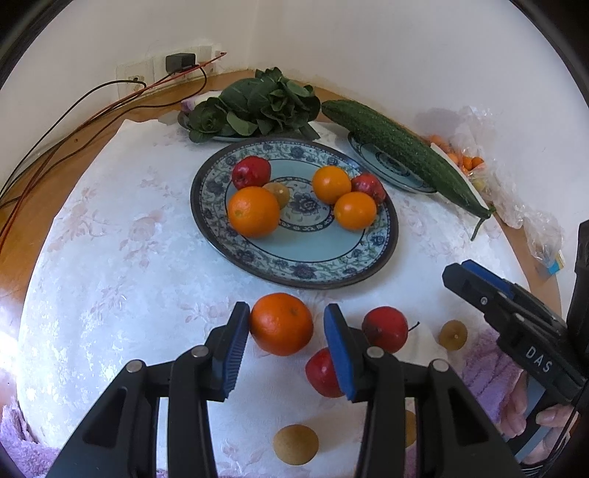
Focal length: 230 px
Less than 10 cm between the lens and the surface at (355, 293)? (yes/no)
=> no
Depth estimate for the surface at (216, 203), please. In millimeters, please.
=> 169 mm
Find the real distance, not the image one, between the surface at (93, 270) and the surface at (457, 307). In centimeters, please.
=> 31.4 cm
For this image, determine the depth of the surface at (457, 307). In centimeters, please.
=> 16.4 cm
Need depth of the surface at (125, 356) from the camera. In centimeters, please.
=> 10.1 cm
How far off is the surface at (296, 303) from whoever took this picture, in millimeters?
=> 113 mm
